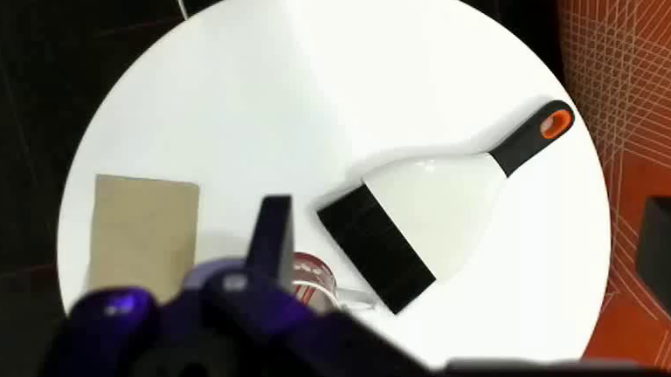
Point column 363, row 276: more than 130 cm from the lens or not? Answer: no
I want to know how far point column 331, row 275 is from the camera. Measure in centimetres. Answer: approximately 70.7 cm
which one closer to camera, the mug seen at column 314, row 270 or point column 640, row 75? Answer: the mug seen at column 314, row 270
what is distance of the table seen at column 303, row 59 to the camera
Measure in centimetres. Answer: approximately 65.6 cm
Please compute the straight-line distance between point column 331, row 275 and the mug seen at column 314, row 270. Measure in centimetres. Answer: approximately 3.8 cm
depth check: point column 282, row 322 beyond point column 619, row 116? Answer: no
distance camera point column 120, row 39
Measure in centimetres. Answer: approximately 127.9 cm
